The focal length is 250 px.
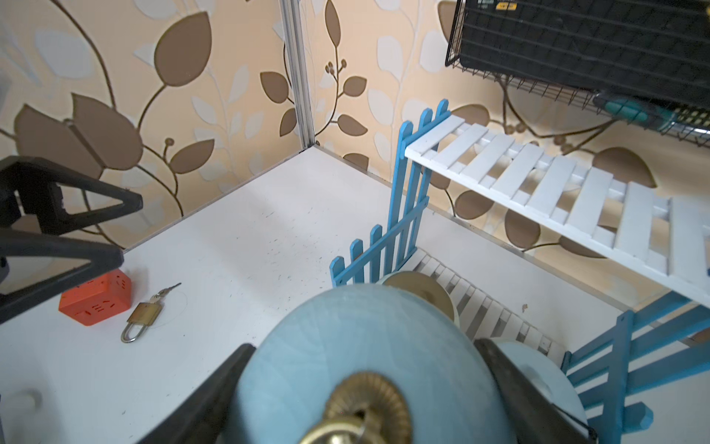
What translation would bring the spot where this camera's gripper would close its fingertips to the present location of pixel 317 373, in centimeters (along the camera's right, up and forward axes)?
(-1.2, 1.2, -3.0)

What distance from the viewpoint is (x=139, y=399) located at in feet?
1.13

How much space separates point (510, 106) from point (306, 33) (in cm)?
50.3

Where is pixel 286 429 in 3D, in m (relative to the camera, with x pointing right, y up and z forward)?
(-0.018, -0.048, 0.060)

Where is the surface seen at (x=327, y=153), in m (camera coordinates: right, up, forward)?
(-0.102, 0.182, 0.768)

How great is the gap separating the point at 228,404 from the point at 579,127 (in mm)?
522

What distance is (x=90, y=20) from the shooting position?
385 mm

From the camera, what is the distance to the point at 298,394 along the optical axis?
0.208 ft

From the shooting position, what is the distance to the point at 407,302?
7.9cm

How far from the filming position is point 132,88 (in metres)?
0.46

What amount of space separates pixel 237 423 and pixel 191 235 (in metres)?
0.58

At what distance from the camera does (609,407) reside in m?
0.24

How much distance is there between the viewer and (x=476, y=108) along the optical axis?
0.45 m

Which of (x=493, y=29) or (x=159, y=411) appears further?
(x=159, y=411)

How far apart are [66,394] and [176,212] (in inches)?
14.41

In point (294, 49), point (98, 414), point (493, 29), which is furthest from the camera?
point (294, 49)

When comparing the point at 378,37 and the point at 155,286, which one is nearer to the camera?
the point at 155,286

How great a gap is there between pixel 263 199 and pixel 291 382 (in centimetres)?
60.3

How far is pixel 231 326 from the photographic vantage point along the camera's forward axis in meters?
0.41

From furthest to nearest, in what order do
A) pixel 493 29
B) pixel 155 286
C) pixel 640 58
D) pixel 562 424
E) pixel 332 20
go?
pixel 332 20
pixel 155 286
pixel 493 29
pixel 640 58
pixel 562 424

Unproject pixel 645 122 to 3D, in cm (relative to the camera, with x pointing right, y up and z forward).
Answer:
(25.8, 7.9, 22.4)

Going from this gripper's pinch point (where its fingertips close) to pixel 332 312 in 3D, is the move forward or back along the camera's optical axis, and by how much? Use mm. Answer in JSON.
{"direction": "back", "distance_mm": 20}

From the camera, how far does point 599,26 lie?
205mm

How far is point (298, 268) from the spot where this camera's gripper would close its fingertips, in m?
0.41

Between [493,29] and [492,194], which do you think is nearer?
[492,194]

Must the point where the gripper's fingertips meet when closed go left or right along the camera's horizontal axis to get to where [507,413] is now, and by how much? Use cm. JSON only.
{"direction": "right", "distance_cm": 4.0}

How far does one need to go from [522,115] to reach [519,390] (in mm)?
466
